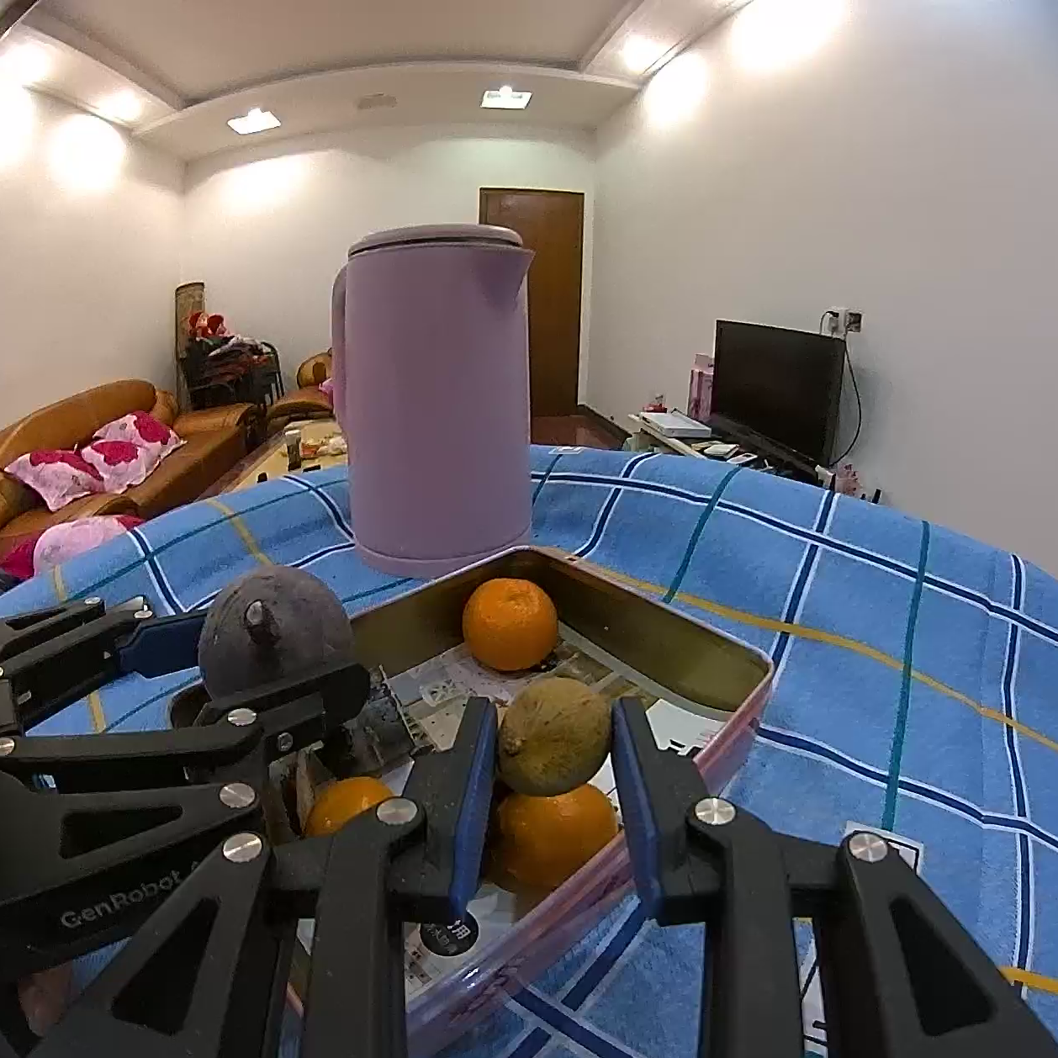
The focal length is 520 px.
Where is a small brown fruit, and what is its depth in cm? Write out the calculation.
Pixel: (554, 727)
Opposite edges: (553, 678), (553, 796)
Span in pixels = 796 − 678 = 118 px
True span ≈ 2.7 cm
Depth = focal length × true span ÷ span in pixels = 520 × 2.7 ÷ 118 = 11.9 cm
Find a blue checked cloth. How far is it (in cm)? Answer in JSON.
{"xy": [961, 704], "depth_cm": 21.0}
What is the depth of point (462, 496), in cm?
32.5
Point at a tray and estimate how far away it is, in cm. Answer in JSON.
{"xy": [709, 669], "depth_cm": 21.6}
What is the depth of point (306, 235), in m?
3.164
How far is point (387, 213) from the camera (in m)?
3.255
